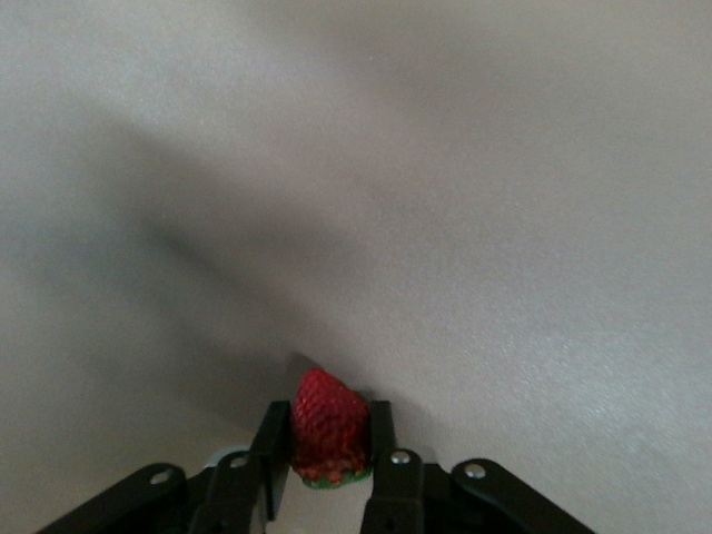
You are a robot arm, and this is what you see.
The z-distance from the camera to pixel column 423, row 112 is 170 mm.
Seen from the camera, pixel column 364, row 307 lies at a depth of 165 mm.
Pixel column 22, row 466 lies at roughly 166 mm from the camera.
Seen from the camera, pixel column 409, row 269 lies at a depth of 165 mm.
